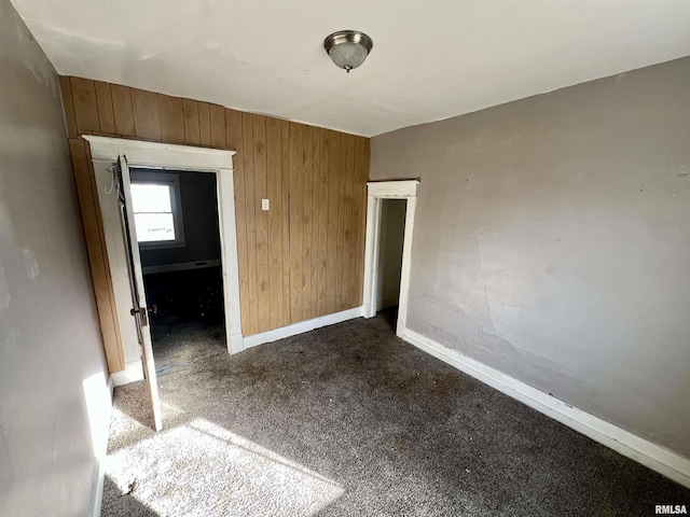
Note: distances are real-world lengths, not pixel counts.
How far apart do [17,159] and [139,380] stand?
6.83 feet

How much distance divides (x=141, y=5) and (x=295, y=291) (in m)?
2.51

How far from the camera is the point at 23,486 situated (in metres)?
0.79

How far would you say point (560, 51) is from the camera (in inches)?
57.8

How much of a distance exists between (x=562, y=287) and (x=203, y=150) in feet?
9.76

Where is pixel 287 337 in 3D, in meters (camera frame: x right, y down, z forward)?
(-0.66, 0.91, 3.22)

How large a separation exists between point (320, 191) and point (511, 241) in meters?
1.95

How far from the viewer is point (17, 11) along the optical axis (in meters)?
1.22

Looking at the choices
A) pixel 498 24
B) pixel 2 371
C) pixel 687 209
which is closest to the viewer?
pixel 2 371

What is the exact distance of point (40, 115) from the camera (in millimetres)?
1387

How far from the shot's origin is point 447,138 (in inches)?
102

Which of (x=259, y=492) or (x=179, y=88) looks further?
(x=179, y=88)

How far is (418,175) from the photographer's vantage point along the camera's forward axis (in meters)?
2.87

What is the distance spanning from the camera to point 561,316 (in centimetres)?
202

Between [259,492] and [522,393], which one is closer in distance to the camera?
[259,492]

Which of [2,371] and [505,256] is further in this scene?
[505,256]

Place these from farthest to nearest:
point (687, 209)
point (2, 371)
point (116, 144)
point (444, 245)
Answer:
point (444, 245), point (116, 144), point (687, 209), point (2, 371)

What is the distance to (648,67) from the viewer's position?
1.57m

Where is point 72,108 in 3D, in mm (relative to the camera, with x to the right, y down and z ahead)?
(-1863, -1030, 1921)

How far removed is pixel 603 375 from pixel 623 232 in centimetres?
96

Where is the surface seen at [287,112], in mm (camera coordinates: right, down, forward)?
(-526, -1331, 2557)

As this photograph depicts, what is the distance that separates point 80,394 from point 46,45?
6.10ft

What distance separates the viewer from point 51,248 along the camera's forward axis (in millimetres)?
1302
